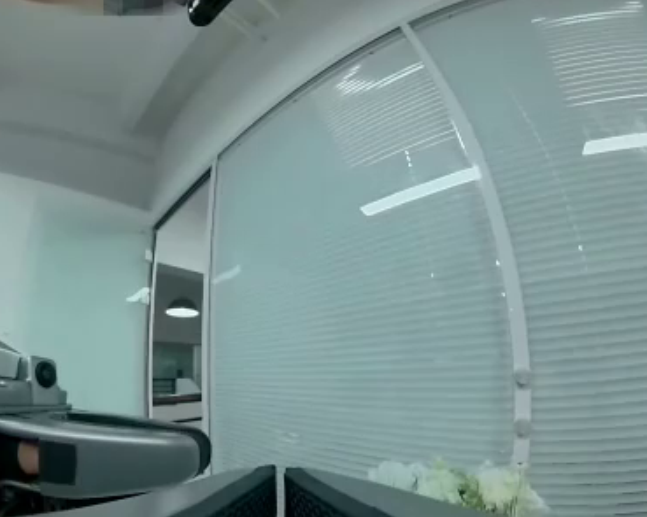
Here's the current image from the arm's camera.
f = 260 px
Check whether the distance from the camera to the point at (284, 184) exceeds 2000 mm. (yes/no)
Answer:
No.
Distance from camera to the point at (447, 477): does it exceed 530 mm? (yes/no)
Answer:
No.
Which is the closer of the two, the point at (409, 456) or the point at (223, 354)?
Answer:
The point at (409, 456), by the look of it.
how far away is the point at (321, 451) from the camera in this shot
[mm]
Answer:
About 621 mm from the camera.
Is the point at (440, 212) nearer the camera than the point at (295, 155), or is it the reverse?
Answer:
The closer one is the point at (440, 212).
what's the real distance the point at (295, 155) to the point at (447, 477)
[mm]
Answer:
1120 mm
